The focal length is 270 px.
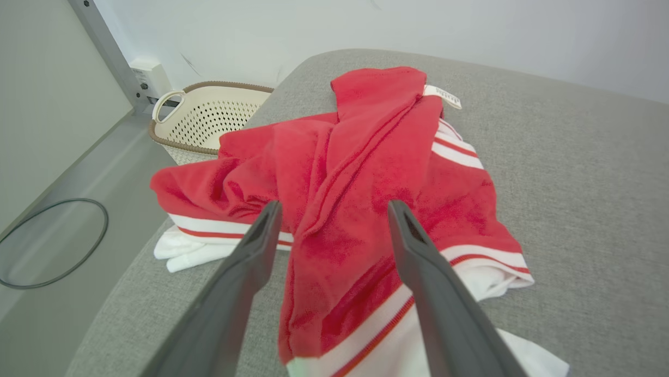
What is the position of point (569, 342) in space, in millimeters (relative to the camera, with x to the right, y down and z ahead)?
(103, 68, 114)

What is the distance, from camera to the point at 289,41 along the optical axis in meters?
0.500

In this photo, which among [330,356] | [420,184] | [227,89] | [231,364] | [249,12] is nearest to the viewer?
[231,364]

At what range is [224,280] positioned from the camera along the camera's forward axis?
6.9 cm

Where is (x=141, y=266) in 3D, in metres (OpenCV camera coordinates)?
(-0.107, 0.043, 0.144)

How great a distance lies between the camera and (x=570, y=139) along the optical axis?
0.190 m

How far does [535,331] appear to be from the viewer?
11.7 centimetres

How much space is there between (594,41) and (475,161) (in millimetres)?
441

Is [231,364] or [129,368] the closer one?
[231,364]

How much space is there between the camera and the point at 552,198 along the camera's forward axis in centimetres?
15.7

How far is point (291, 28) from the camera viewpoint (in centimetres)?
48.0

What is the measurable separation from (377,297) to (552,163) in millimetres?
154

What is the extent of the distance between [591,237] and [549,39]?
405mm

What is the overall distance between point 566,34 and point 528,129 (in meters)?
0.333

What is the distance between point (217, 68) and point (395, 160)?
0.600 meters

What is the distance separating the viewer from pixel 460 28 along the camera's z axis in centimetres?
41.4

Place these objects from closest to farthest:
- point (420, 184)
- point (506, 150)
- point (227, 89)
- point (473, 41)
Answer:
point (420, 184) < point (506, 150) < point (473, 41) < point (227, 89)

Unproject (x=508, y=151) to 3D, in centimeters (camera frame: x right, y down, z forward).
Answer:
(11.8, -2.5, 18.1)

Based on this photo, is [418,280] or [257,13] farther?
[257,13]

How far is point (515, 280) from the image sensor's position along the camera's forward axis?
0.126m

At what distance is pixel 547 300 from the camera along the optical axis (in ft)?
0.408

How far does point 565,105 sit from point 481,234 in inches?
7.17

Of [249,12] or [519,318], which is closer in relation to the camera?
[519,318]
